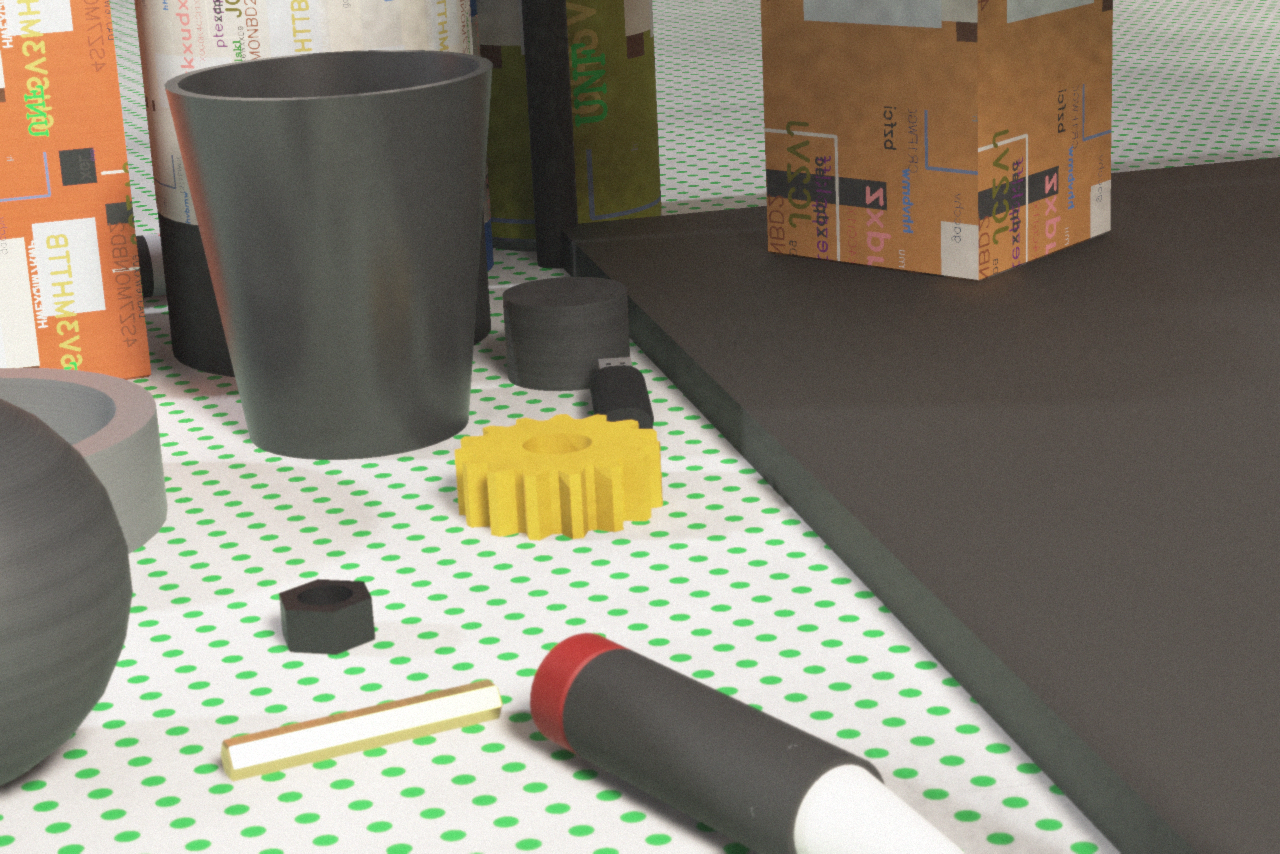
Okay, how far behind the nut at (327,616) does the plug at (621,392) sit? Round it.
5 inches.
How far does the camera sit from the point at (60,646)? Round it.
14 inches.
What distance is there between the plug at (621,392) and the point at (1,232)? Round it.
7 inches.
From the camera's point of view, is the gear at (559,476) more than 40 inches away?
No.
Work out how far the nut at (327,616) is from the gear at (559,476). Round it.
3 inches.
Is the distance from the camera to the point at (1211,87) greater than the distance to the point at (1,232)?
Yes.
